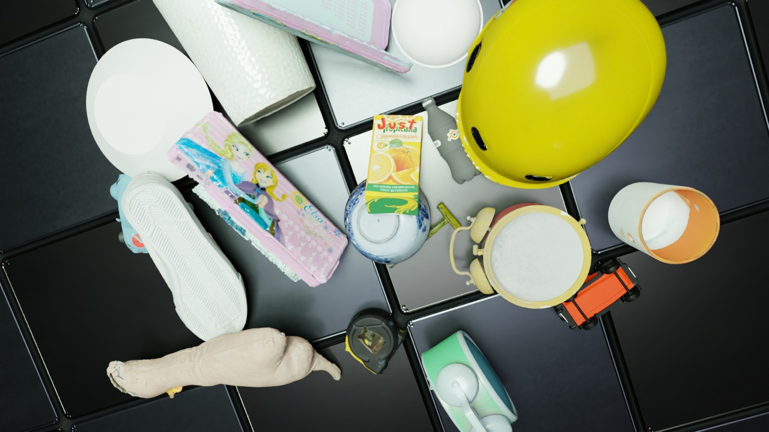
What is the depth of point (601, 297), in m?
0.647
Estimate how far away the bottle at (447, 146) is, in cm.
66.7
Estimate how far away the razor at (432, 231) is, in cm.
69.4
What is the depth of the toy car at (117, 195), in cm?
71.5
